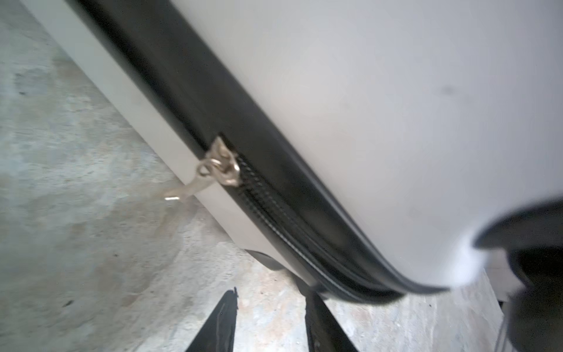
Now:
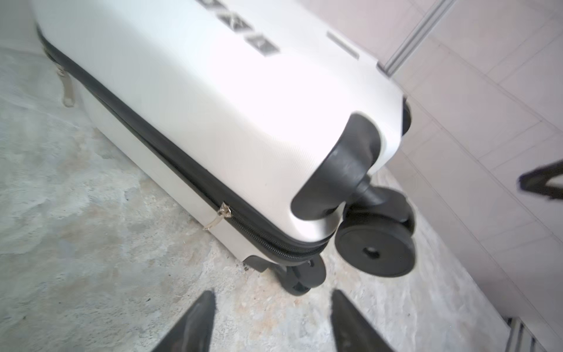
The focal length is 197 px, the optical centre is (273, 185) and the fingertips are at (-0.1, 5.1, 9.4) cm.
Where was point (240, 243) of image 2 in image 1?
[246, 229]
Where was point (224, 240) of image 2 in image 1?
[213, 211]
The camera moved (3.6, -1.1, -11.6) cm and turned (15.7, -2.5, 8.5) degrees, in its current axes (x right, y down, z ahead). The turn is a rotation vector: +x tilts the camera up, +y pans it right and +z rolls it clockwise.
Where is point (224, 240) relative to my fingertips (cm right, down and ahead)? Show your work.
Match in image 1: (213, 211)
Lens distortion: small, but non-square pixels can throw off triangulation
Depth ≈ 24.2 cm
Right of the camera ≈ -6.0 cm
Down from the camera ≈ 6.3 cm
Offset = (right, down, depth) - fingertips = (-6.0, 6.3, 24.2) - (-0.1, 5.1, 9.4) = (-5.9, 1.2, 14.8) cm
Between the fingers? no
